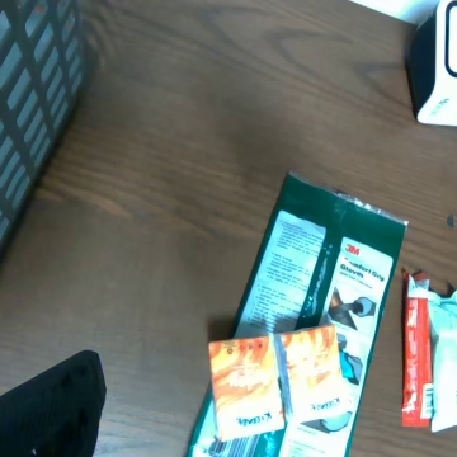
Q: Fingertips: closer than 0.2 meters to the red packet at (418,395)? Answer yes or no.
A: no
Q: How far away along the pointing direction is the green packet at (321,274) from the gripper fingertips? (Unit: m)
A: approx. 0.274 meters
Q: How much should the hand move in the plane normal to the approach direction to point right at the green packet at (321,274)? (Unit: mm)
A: right 39 millimeters; down 146 millimeters
